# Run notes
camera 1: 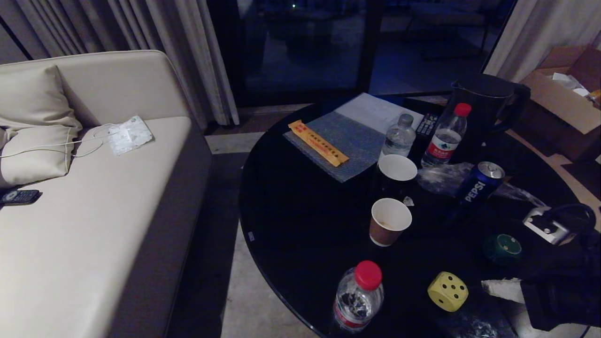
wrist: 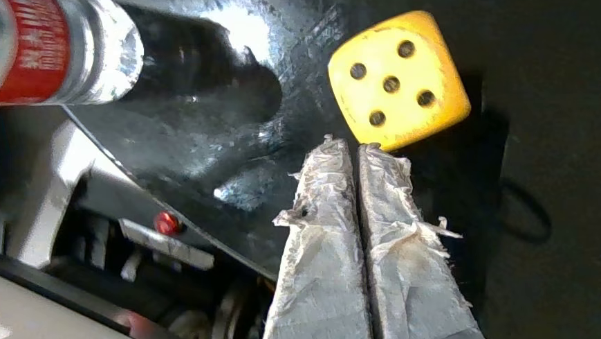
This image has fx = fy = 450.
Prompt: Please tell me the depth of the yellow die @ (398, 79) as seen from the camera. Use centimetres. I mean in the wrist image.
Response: Approximately 19.3 centimeters

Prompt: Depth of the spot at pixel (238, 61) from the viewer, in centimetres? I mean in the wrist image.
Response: Approximately 26.7 centimeters

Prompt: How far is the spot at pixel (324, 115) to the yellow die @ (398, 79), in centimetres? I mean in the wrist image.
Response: Approximately 6.8 centimeters

